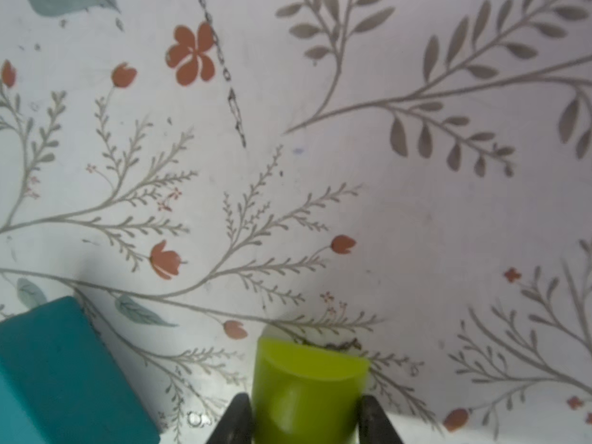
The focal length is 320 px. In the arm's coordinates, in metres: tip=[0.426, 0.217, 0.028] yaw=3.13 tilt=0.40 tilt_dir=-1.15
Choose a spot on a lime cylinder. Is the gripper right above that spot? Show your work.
Lime cylinder: at (310, 383)
Going straight down, the gripper lands at: (306, 415)
Offset right in the picture ≈ 0.002 m
Offset up in the picture ≈ 0.014 m
Picture right, in the arm's axes = (cos(yaw), sin(yaw)) = (cos(3.13), sin(3.13)) = (-1.000, 0.012)
Picture up, in the arm's axes = (-sin(yaw), cos(yaw)) = (-0.012, -1.000)
Move = offset right · picture right + offset up · picture up = 0.002 · (-1.000, 0.012) + 0.014 · (-0.012, -1.000) = (-0.002, -0.014) m
Goal = tip + move = (0.426, 0.217) + (-0.002, -0.014) = (0.424, 0.203) m
Distance to move = √((-0.002)² + (-0.014)²) = 0.014 m
Lined up (within 0.02 m)? 0.014 < 0.02, so yes
